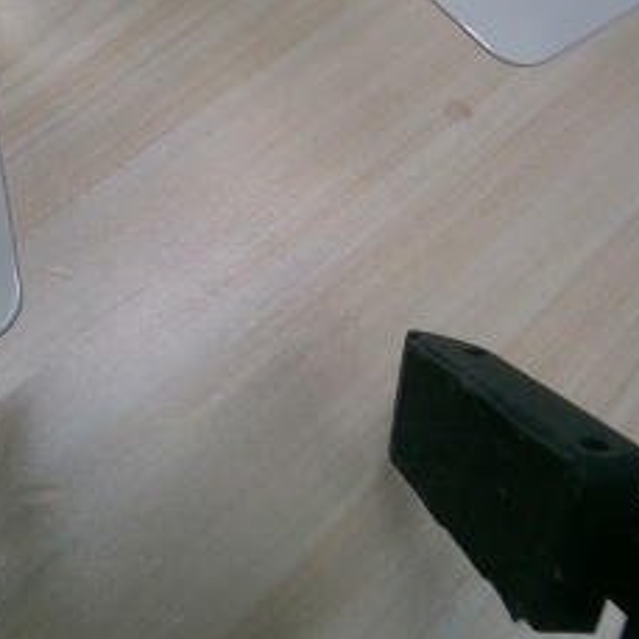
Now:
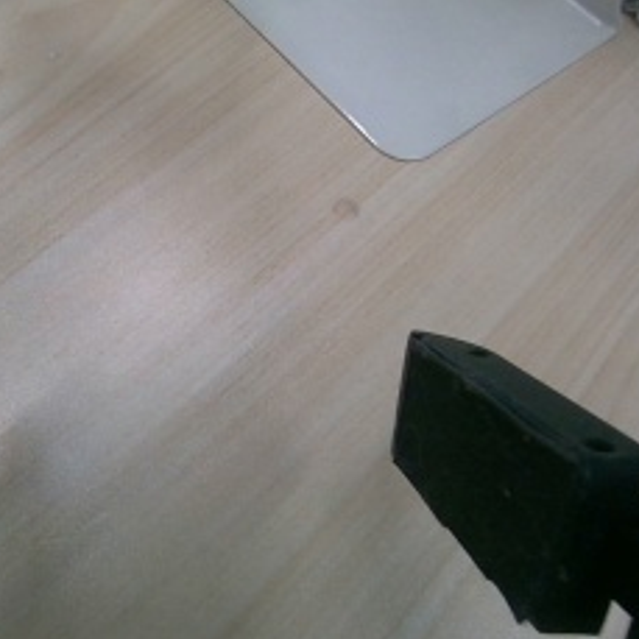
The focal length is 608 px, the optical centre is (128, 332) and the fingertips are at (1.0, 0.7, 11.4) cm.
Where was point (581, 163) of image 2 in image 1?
out of view
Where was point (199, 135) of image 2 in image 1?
[306, 36]
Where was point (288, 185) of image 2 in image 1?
[399, 86]
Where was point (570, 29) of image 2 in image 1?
out of view
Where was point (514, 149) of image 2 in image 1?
[638, 55]
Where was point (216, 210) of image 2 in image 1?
[325, 109]
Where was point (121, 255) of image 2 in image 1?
[228, 151]
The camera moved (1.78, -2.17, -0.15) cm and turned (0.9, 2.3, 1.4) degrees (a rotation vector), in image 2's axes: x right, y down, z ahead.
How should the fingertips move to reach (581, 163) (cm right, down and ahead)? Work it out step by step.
Match in image 1: out of view, so can't triangulate
Depth: about 15.6 cm
Right of the camera: about 11.8 cm
Down from the camera: about -4.4 cm
Offset = (right, down, depth) - fingertips = (11.8, -4.4, 15.6) - (1.0, 0.7, 11.4) = (10.8, -5.1, 4.2) cm
Would closing now pinch that exact spot? no
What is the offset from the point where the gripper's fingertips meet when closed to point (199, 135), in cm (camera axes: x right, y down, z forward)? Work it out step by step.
Match in image 1: (306, 36)
Lens distortion: small
With the camera's turn undone = (306, 36) rotated by (-0.9, -2.3, -1.4) degrees = (272, 47)
Disparity in y = 47 - 135 = -88 px
Pixels from centre = 47 - 332 = -285 px
Depth = (focal length * move down - pixels from centre * move ahead) / disparity = (608 * (-2.17) - (-285) * (-0.15)) / (-88) = (-1319.36 - 42.75) / (-88) = -1362.11 / (-88) = 15.5 cm
Right of the camera = (x - centre x) * depth / focal length = (199 - 128) * 15.5 / 608 = 1.8 cm
Down from the camera = (y - centre y) * depth / focal length = (135 - 332) * 15.5 / 608 = -5.0 cm
Offset = (right, down, depth) - fingertips = (1.8, -5.0, 15.5) - (1.0, 0.7, 11.4) = (0.8, -5.7, 4.1) cm
Would closing now pinch that exact spot? no
